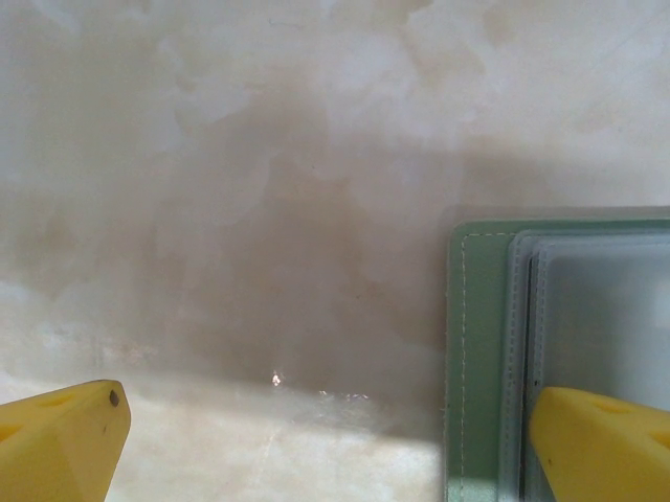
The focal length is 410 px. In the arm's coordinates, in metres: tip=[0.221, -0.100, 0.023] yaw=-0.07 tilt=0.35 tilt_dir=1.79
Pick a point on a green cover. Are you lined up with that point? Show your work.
Green cover: pixel (479, 243)
Spot straight below the gripper: (337, 376)
Offset right in the picture ≈ 0.034 m
Offset up in the picture ≈ 0.036 m
Picture right, in the arm's axes = (cos(yaw), sin(yaw)) = (cos(-0.07), sin(-0.07)) = (0.998, -0.070)
Picture up, in the arm's axes = (-sin(yaw), cos(yaw)) = (0.070, 0.998)
Move = offset right · picture right + offset up · picture up = 0.034 · (0.998, -0.070) + 0.036 · (0.070, 0.998) = (0.036, 0.034) m
Target = tip + move = (0.221, -0.100) + (0.036, 0.034) = (0.257, -0.066) m
Distance to move = √(0.036² + 0.034²) = 0.050 m
Lined up (within 0.02 m)? 0.050 ≥ 0.02, so no
